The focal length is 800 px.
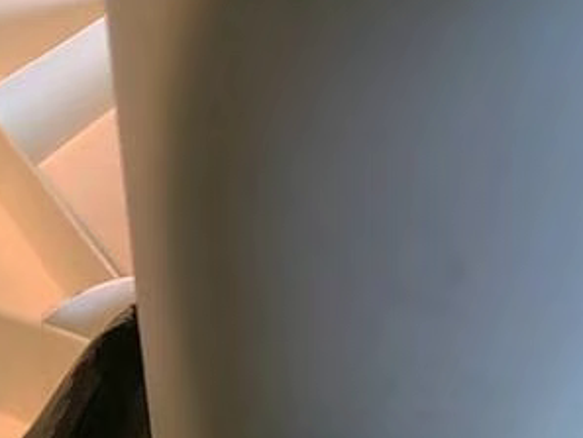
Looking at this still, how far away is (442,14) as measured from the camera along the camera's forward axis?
4.5 cm

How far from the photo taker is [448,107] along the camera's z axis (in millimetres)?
47

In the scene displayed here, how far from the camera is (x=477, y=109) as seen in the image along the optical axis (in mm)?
47

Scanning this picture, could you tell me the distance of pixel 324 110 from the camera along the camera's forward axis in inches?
1.88

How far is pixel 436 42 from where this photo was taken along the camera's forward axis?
0.045m

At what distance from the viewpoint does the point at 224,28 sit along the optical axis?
47mm

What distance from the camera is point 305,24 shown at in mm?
45
